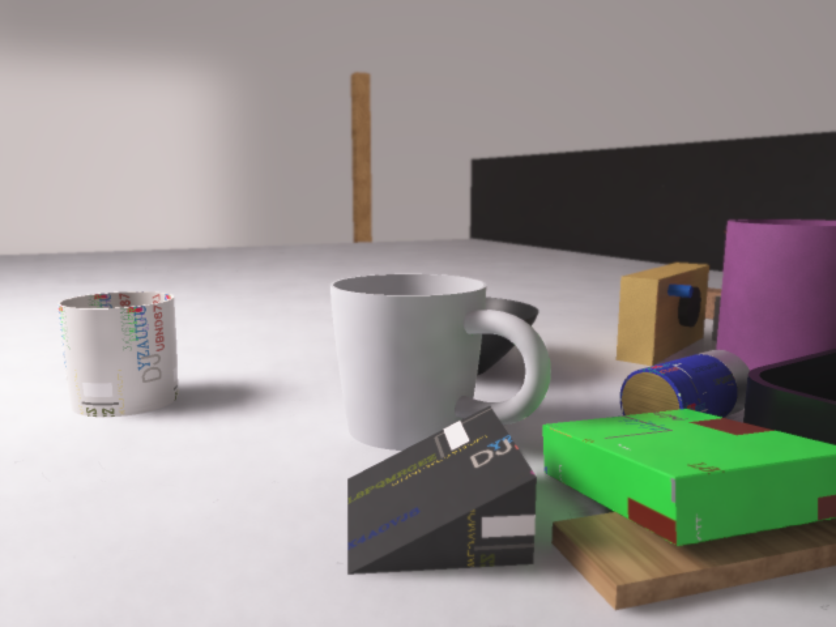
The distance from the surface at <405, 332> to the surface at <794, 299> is 22.9 cm.
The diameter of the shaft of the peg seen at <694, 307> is 2.8 cm.
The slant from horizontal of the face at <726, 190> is 90 degrees.
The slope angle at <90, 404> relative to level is 87 degrees.
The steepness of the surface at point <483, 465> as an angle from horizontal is 27 degrees.
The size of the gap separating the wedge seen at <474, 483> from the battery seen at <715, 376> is 8.3 cm.
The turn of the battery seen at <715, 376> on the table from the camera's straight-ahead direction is 53 degrees.
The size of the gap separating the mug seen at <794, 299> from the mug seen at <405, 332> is 17.1 cm.
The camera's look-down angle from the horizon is 11 degrees.
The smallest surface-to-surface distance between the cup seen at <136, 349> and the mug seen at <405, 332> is 9.5 cm.
